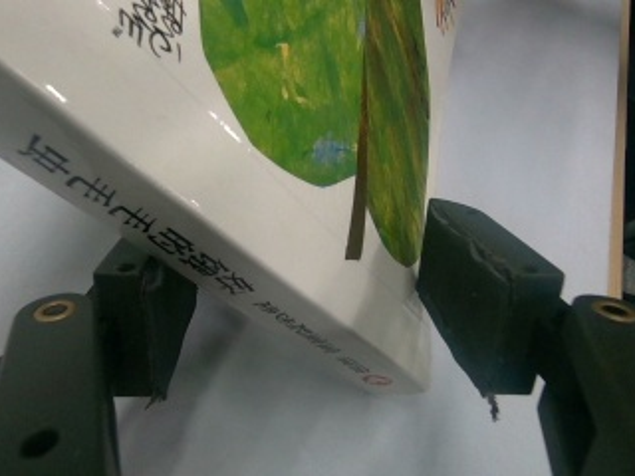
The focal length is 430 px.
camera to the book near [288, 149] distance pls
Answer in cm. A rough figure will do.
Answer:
Around 8 cm.
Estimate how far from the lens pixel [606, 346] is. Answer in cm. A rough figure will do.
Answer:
Close to 6 cm.
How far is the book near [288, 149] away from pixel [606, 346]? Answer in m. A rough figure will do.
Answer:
The distance is about 0.06 m.
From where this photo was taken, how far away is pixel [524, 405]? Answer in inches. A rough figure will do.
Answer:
5 in, roughly.
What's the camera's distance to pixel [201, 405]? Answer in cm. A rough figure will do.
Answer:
It's roughly 10 cm from the lens.
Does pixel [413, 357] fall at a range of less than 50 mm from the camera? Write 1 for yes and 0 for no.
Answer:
0
